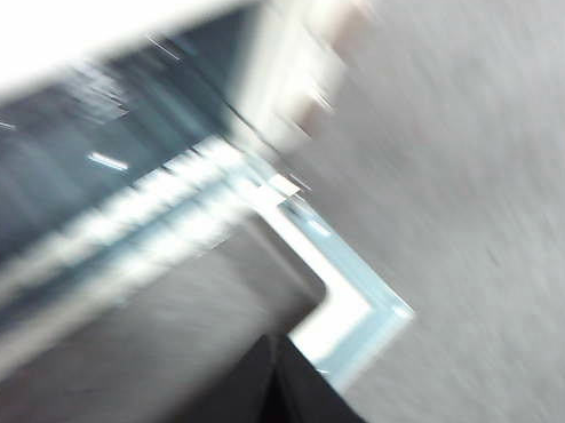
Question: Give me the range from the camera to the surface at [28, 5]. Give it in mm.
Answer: 179 millimetres

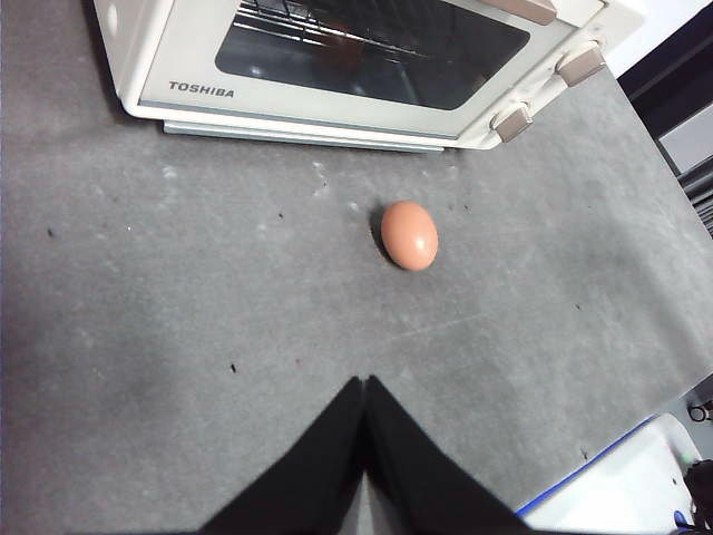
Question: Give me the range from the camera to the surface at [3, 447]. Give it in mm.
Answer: 225 millimetres

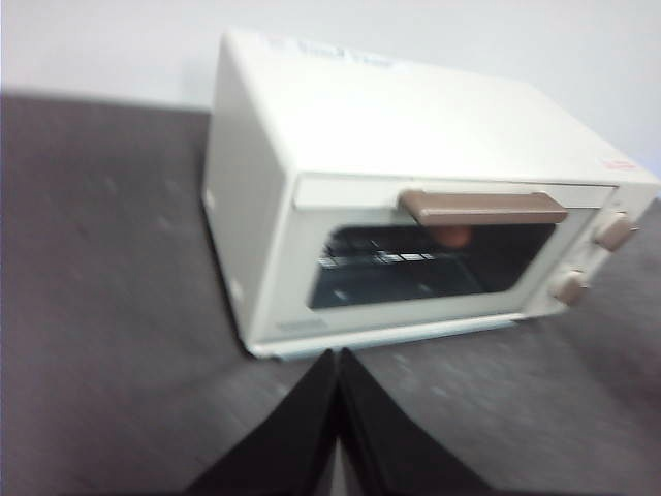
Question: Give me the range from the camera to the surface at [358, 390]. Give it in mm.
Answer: 95 millimetres

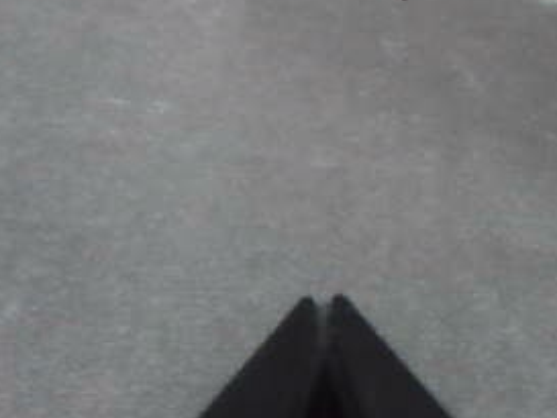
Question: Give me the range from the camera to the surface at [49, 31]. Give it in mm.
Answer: 411 millimetres

